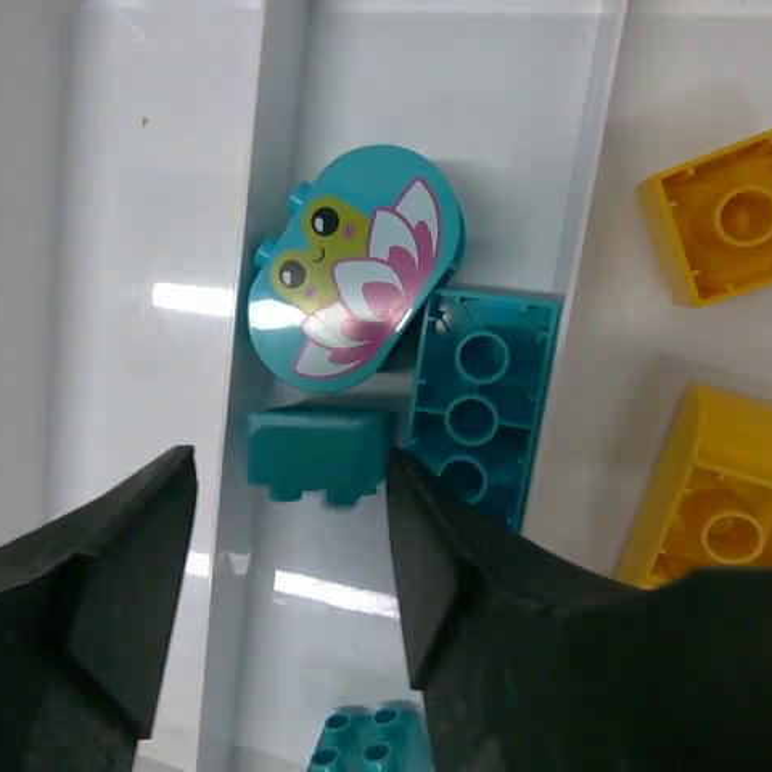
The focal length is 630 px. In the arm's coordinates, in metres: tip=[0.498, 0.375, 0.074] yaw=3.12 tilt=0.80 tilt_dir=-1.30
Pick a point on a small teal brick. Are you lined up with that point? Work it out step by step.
Small teal brick: pixel (319, 452)
Spot straight below the gripper: (304, 451)
Error right in the image: about 0.003 m
Error up in the image: about 0.000 m
Image right, in the arm's axes = (cos(yaw), sin(yaw)) = (cos(3.12), sin(3.12)) = (-1.000, 0.022)
Image up, in the arm's axes = (-sin(yaw), cos(yaw)) = (-0.022, -1.000)
Move = error right * image right + error up * image up = 0.003 * (-1.000, 0.022) + 0.000 * (-0.022, -1.000) = (-0.003, 0.000) m
Target = tip + move = (0.498, 0.375) + (-0.003, 0.000) = (0.495, 0.375) m
Distance to move = sqrt((-0.003)^2 + 0.000^2) = 0.003 m
Lined up (within 0.02 m)? 0.003 < 0.02, so yes
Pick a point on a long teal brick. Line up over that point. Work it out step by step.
Long teal brick: pixel (480, 404)
Spot straight below the gripper: (304, 451)
Error right in the image: about 0.042 m
Error up in the image: about 0.012 m
Image right, in the arm's axes = (cos(yaw), sin(yaw)) = (cos(3.12), sin(3.12)) = (-1.000, 0.022)
Image up, in the arm's axes = (-sin(yaw), cos(yaw)) = (-0.022, -1.000)
Move = error right * image right + error up * image up = 0.042 * (-1.000, 0.022) + 0.012 * (-0.022, -1.000) = (-0.042, -0.011) m
Target = tip + move = (0.498, 0.375) + (-0.042, -0.011) = (0.456, 0.364) m
Distance to move = sqrt((-0.042)^2 + (-0.011)^2) = 0.043 m
Lined up to begin with (within 0.02 m)? 0.043 >= 0.02, so no
